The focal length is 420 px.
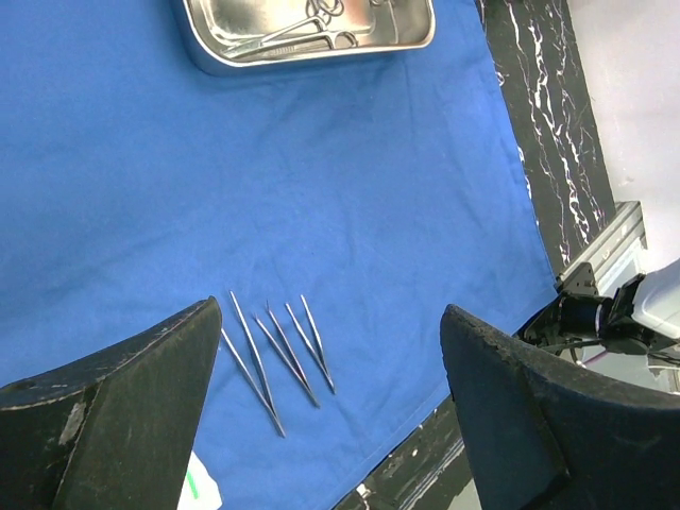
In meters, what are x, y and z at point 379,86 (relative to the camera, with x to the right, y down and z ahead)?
(0.048, -0.170, 0.414)

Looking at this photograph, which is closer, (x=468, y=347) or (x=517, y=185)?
(x=468, y=347)

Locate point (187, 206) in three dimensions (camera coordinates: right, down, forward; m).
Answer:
(-0.109, -0.039, 0.315)

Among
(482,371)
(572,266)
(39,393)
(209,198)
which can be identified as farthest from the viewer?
(572,266)

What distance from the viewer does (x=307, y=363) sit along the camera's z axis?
0.374 metres

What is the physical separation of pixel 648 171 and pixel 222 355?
0.753 m

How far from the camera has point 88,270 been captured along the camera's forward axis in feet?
0.919

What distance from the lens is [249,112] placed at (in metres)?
0.341

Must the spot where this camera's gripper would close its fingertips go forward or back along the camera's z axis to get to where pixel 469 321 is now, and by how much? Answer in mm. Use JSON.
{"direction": "back", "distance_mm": 30}

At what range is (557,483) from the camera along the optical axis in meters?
0.070

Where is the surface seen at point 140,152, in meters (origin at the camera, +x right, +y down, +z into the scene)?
(-0.137, -0.076, 0.297)

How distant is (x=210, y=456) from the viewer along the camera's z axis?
328 millimetres

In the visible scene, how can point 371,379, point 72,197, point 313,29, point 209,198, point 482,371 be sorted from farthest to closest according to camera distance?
point 371,379 > point 313,29 > point 209,198 > point 72,197 > point 482,371

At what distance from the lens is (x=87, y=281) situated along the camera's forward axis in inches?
11.02

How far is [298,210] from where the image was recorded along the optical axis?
0.367m

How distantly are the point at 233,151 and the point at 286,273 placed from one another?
110mm

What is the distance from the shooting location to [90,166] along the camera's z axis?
28.0 centimetres

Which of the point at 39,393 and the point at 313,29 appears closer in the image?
the point at 39,393

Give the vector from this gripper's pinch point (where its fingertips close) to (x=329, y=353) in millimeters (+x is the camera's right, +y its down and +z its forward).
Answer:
(0, 70, 238)

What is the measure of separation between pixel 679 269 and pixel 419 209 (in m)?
0.273

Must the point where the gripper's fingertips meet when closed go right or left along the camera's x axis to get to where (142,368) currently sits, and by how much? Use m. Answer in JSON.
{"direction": "left", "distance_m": 0.039}

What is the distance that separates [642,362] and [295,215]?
74.4 centimetres

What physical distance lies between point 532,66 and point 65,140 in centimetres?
56.8

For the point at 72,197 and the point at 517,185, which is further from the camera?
the point at 517,185

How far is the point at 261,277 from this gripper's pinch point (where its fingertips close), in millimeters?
208

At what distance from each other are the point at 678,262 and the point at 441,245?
0.244m

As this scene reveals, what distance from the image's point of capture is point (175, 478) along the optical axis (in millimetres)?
109
